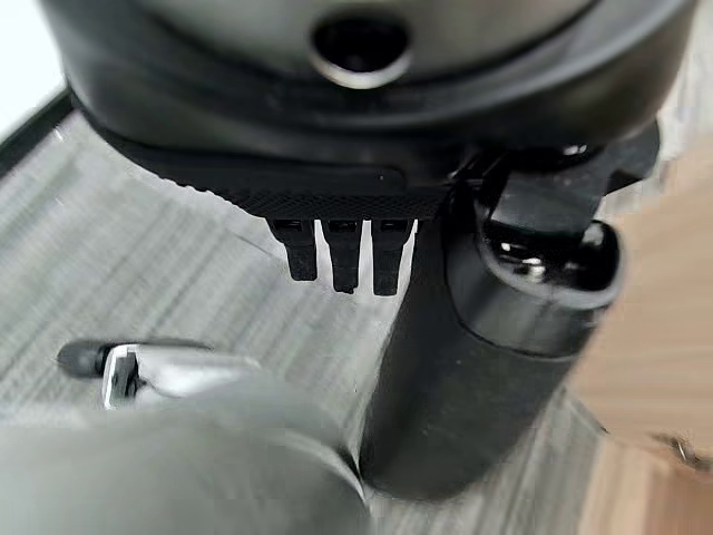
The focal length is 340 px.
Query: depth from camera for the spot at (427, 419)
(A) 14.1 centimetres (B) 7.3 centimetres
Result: (B)
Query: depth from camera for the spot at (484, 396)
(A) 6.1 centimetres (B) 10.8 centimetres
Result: (A)
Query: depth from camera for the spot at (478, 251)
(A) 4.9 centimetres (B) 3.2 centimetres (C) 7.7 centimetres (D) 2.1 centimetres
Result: (A)
